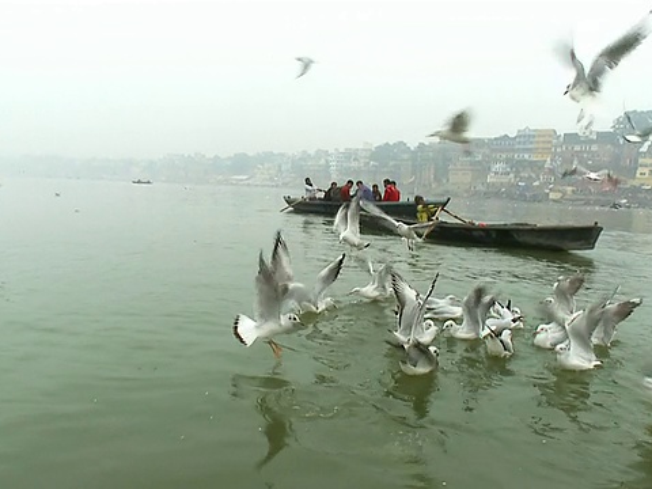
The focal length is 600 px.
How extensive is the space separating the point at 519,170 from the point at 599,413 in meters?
55.6

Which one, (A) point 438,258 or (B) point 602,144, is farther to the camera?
(B) point 602,144

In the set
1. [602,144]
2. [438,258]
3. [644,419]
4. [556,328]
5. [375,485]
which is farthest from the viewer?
[602,144]

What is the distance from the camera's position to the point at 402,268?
15.1 m

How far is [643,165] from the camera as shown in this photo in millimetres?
59606

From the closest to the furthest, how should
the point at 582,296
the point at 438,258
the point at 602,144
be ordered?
1. the point at 582,296
2. the point at 438,258
3. the point at 602,144

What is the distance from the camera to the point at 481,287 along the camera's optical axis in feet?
25.5

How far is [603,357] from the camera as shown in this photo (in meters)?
7.99

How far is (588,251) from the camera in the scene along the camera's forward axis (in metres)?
20.4

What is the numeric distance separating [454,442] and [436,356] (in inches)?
71.9

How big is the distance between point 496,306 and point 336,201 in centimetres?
1912

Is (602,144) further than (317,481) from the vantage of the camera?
Yes

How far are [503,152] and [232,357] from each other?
6656cm

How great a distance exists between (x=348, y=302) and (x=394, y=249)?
8.46 meters

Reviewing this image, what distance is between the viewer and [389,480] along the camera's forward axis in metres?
4.86

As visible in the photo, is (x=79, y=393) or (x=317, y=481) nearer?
(x=317, y=481)

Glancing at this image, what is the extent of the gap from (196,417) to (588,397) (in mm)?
4290

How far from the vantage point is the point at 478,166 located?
61.9 m

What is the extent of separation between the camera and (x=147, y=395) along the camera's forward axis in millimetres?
6325

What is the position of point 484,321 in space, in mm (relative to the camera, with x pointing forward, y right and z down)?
(8285, 2196, 1064)

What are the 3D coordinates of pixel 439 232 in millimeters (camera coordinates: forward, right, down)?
(20362, 3863, -392)

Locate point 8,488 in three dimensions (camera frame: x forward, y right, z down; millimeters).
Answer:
(4633, -2417, 1860)

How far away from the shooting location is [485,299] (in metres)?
8.06
